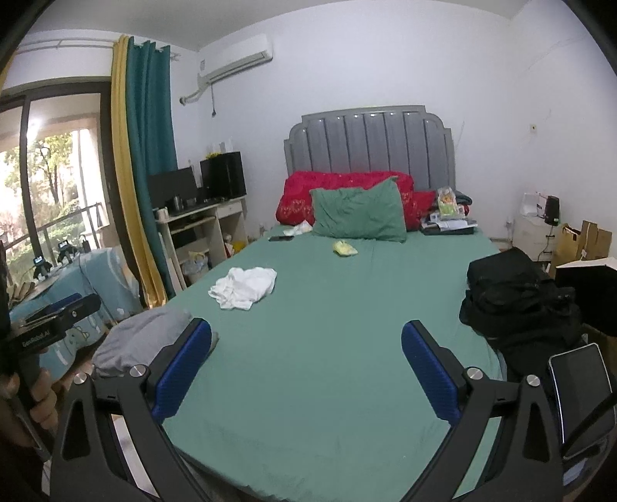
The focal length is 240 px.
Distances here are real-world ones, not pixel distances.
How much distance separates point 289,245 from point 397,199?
653 mm

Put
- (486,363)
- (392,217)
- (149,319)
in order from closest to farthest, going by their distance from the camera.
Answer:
(486,363)
(149,319)
(392,217)

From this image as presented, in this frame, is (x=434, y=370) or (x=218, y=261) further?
(x=218, y=261)

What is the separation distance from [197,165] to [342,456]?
255.2 cm

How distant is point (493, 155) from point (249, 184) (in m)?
2.265

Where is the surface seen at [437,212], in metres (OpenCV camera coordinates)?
(0.811, -0.273, 1.300)

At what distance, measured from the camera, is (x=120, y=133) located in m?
1.137

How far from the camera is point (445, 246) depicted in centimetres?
103.6

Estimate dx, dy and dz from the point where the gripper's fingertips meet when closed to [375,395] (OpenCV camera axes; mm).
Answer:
(136, 237, 269)

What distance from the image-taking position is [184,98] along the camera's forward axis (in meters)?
1.797

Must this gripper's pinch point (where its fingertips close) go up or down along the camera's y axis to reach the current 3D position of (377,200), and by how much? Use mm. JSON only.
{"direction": "up", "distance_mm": 345}

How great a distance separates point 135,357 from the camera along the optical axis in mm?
389

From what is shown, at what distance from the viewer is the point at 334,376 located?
46.5 centimetres

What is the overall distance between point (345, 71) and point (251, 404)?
217.7 centimetres

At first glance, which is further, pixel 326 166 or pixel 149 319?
pixel 326 166

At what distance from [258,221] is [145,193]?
3.820ft

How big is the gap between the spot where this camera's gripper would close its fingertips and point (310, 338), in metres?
0.505

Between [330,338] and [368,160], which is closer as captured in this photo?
[330,338]

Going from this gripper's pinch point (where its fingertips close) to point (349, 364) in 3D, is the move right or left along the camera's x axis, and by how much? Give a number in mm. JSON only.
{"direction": "right", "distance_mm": 96}

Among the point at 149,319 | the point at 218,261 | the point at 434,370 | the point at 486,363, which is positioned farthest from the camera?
the point at 218,261

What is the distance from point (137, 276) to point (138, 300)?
65.3cm

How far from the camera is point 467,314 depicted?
55.1cm

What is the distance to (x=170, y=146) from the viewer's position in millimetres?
1692

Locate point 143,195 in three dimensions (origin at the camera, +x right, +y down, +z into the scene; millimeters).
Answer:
(-1180, -441, 1380)

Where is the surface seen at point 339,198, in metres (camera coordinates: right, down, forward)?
(0.203, -0.359, 1.426)

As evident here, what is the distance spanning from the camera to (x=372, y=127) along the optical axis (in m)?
1.620

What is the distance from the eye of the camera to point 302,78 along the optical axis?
163.2 cm
